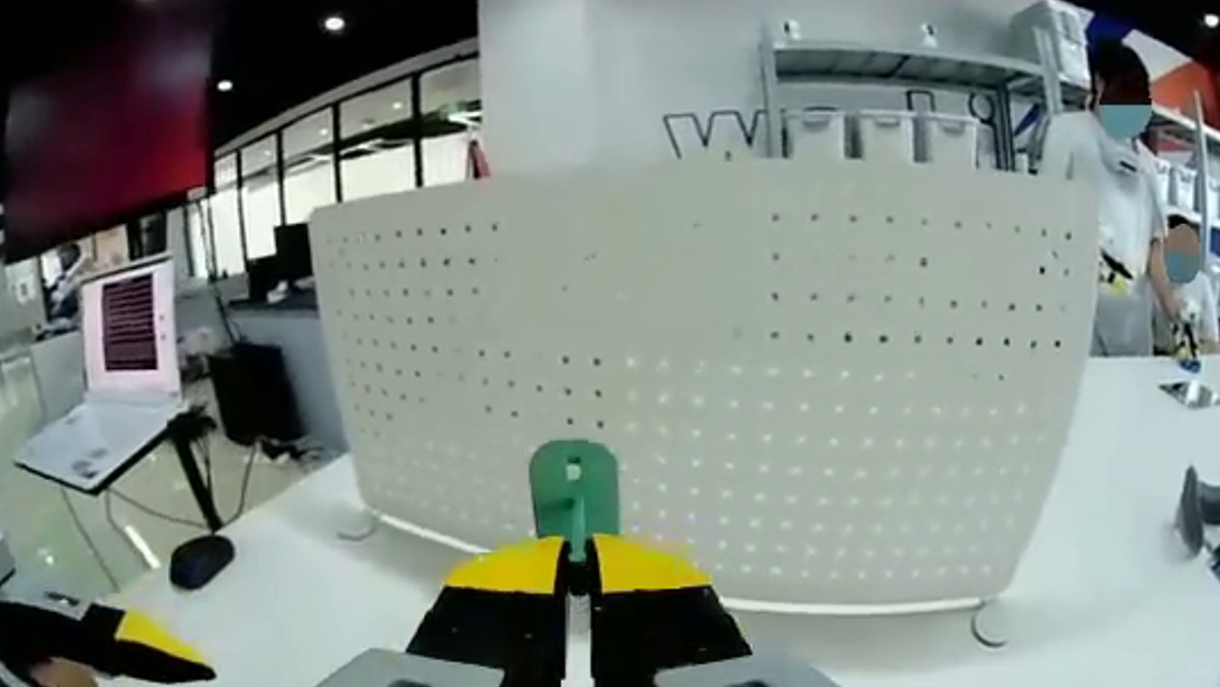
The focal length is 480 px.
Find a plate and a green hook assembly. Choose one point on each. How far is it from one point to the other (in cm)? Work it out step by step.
Plate: pixel (753, 366), depth ≈ 31.6 cm
Green hook assembly: pixel (575, 485), depth ≈ 13.0 cm
Difference in the image plane ≈ 12.2 cm
Depth difference = 31.6 − 13.0 = 18.6 cm
Total distance = √(difference in the image plane² + depth difference²) = √(12.2² + 18.6²) = 22.2 cm
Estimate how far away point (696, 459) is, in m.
0.349
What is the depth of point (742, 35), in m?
2.291
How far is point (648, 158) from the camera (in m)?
2.663
